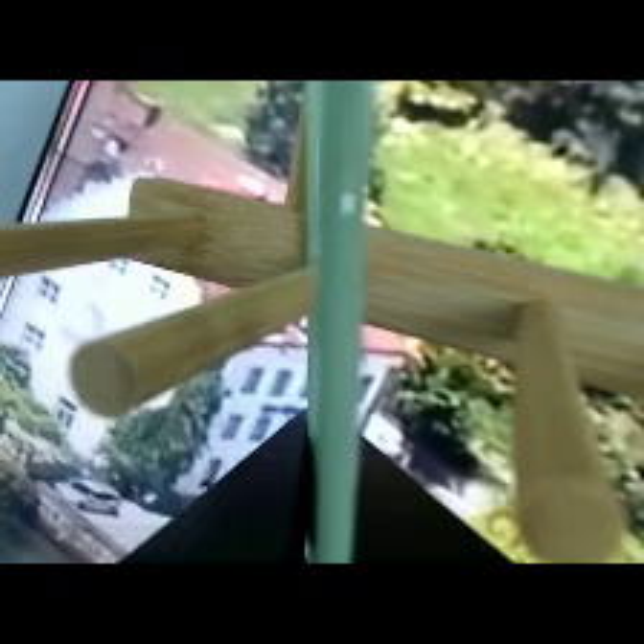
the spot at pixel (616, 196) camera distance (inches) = 5
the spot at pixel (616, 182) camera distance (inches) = 5
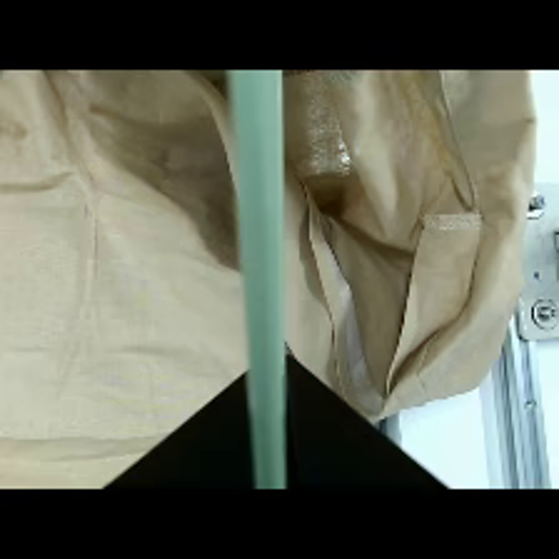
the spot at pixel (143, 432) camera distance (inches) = 12
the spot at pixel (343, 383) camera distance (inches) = 13
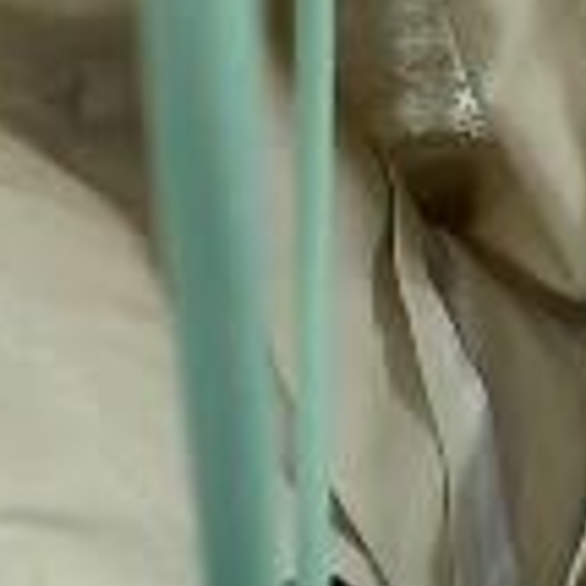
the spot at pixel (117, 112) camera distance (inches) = 13
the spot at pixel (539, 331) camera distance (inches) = 14
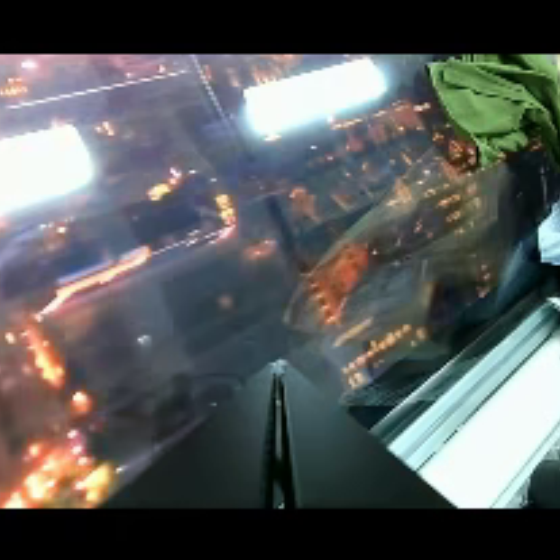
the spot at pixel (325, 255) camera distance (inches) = 25
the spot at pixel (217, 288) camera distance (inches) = 22
